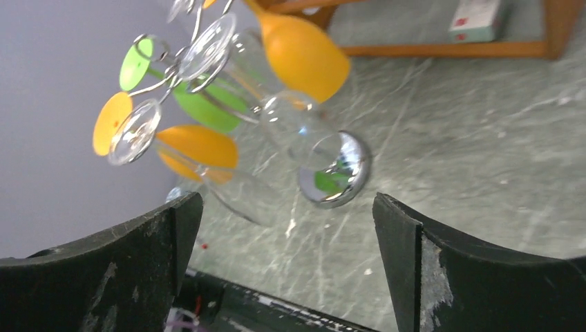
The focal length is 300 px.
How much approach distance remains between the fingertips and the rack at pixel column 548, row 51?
Looks like 273 millimeters.
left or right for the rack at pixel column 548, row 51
The answer is right.
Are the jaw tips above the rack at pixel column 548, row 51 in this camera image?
No.
